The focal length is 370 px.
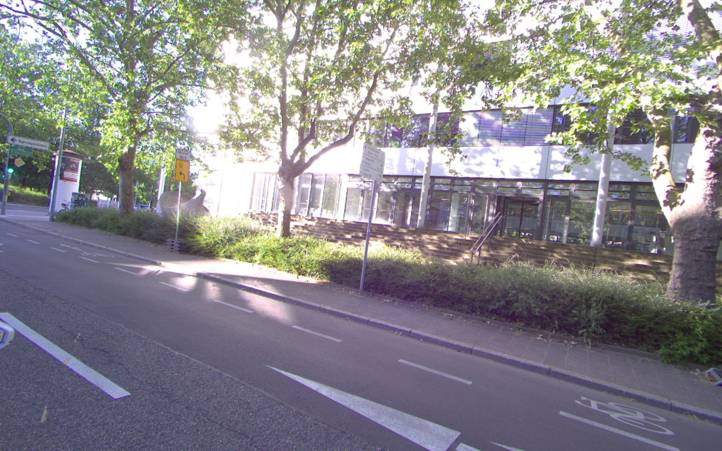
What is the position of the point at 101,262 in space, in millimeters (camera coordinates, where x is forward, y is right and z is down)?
(9858, -6945, 683)

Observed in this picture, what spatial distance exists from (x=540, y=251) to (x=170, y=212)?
15.2 meters

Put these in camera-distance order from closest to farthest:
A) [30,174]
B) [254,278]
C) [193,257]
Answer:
1. [254,278]
2. [193,257]
3. [30,174]

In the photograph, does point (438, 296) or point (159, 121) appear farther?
point (159, 121)

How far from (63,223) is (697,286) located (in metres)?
24.7

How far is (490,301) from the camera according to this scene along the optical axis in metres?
7.94

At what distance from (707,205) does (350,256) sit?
7.63m

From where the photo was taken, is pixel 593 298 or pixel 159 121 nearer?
pixel 593 298

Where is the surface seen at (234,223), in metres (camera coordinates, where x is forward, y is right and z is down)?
(13.46, -4.65, -0.44)

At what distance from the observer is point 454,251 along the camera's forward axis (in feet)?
51.1

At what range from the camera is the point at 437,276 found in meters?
9.06

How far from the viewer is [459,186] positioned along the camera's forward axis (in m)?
22.5

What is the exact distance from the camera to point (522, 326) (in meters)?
7.52

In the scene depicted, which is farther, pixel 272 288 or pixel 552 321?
pixel 272 288

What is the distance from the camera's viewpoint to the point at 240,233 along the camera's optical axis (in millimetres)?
13365

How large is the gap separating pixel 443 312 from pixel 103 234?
15.6 metres

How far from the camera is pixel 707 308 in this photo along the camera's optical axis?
6.35 m

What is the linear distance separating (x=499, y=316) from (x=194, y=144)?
68.0ft

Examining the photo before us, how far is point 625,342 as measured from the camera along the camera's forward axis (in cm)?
675

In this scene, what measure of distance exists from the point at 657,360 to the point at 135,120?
58.2ft

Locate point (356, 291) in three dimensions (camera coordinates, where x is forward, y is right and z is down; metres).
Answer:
(9.54, -0.17, 1.38)

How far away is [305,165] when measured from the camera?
471 inches

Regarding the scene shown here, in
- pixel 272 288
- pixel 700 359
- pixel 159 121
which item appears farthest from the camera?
pixel 159 121
